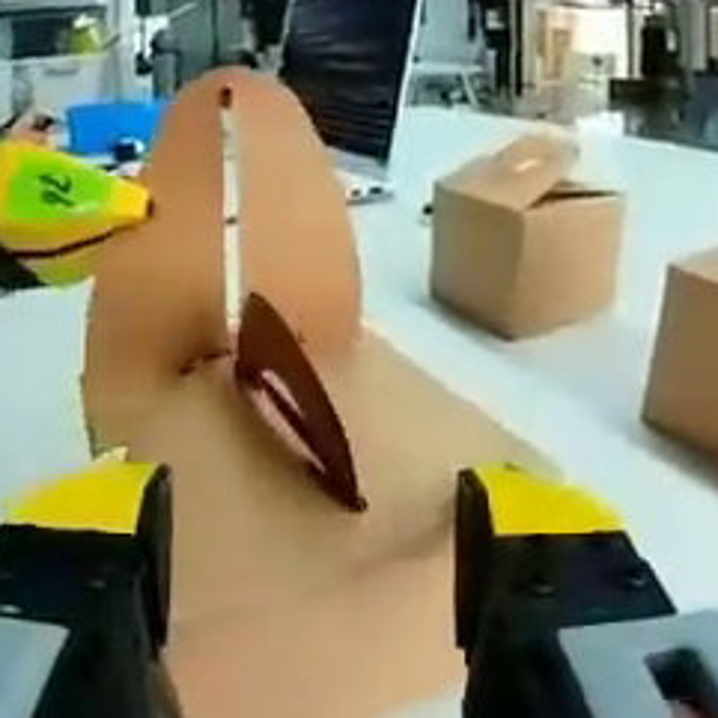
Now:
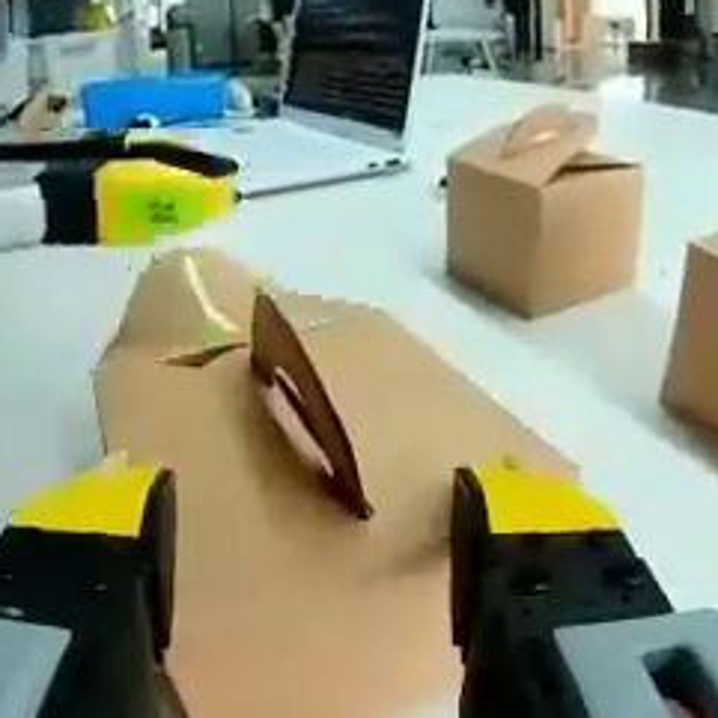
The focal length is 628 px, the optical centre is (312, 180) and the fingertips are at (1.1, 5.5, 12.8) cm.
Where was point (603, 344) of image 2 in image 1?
[584, 364]
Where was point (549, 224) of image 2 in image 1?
[532, 249]
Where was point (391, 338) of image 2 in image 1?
[379, 354]
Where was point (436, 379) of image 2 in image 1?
[424, 393]
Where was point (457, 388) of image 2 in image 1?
[445, 402]
